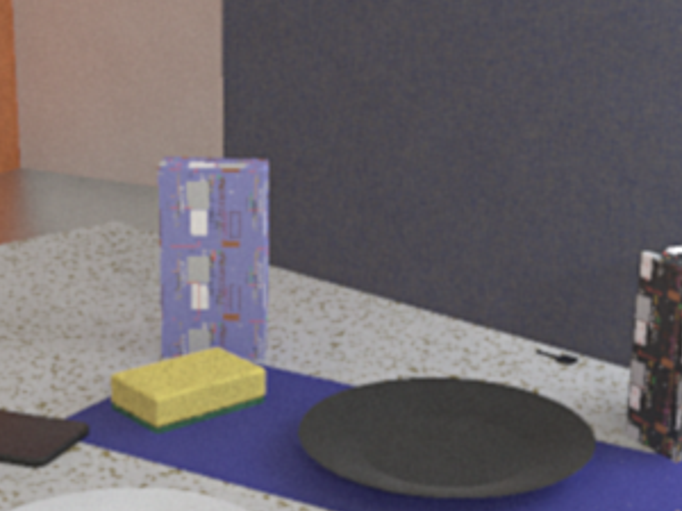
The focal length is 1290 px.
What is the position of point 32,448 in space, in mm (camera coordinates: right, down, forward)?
(-230, 145, 994)

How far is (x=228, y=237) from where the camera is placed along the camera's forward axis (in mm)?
1174

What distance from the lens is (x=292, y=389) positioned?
1136 mm

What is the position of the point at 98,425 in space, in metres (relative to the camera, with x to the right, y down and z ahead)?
(-0.193, 0.137, 1.056)

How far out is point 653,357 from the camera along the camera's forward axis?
3.294 ft

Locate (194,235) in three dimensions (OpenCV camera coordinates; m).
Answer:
(-0.130, -0.018, 1.174)

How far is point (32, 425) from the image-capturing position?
3.395 feet

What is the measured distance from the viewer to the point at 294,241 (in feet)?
5.742

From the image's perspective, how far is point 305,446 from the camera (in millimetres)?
973

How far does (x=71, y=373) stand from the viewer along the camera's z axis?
3.829 feet

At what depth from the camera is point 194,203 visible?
3.825 feet

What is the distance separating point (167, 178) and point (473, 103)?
473mm

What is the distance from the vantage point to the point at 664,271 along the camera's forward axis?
981 millimetres
